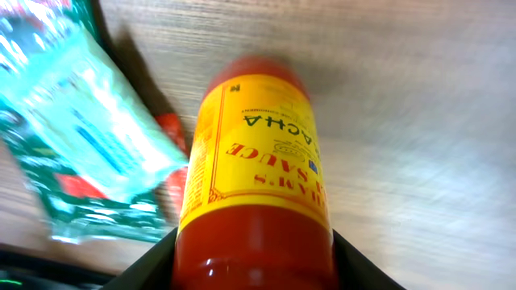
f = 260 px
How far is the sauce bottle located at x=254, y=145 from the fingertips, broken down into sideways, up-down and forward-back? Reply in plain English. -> Shift 0.0 cm to the left, 3.7 cm up and 0.2 cm forward.
